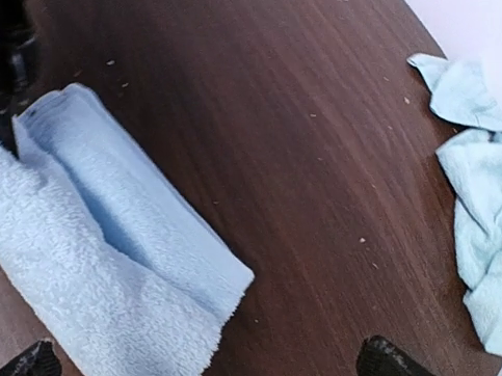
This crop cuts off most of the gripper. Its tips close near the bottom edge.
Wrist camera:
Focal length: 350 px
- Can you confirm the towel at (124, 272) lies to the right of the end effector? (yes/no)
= no
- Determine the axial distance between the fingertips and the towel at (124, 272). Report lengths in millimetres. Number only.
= 57
